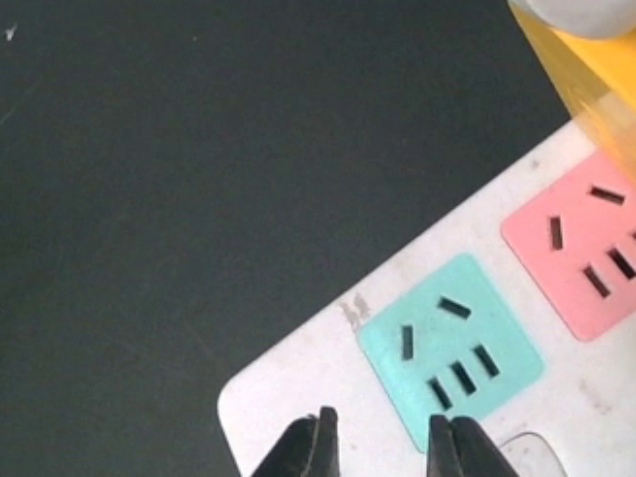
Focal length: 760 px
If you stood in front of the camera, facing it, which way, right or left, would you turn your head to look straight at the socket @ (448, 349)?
left
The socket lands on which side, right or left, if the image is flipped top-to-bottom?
right
